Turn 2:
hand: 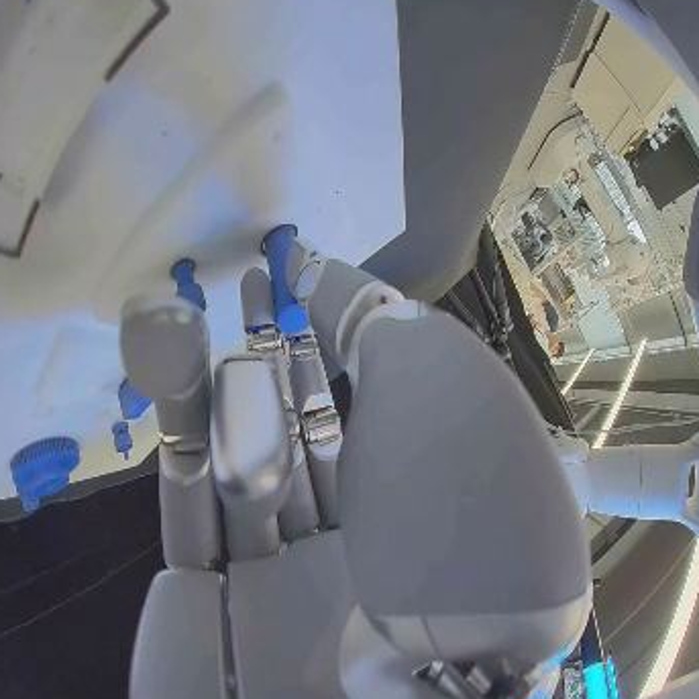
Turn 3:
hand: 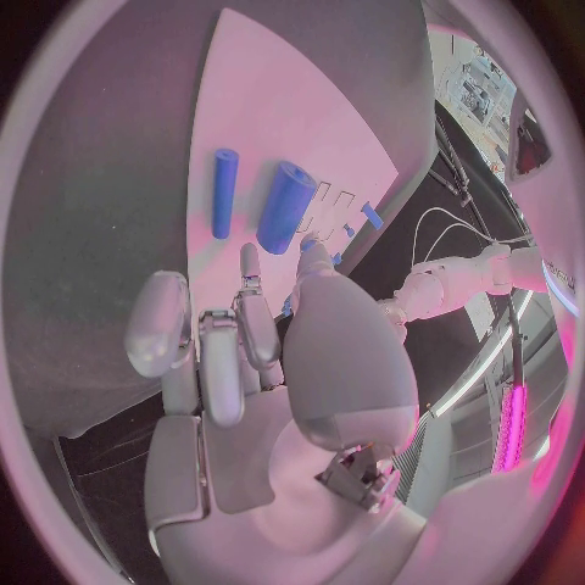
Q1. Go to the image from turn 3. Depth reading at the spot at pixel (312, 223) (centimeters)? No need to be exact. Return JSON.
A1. {"answer_cm": 18}

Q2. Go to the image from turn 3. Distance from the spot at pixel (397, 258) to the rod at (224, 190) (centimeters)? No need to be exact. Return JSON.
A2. {"answer_cm": 81}

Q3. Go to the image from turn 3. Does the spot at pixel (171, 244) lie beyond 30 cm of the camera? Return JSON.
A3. {"answer": false}

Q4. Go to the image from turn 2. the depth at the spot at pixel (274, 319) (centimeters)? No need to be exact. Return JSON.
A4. {"answer_cm": 13}

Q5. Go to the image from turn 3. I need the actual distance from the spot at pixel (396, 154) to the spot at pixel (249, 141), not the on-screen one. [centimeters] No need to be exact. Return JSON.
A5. {"answer_cm": 27}

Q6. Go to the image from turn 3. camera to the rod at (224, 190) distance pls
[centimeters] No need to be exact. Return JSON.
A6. {"answer_cm": 9}

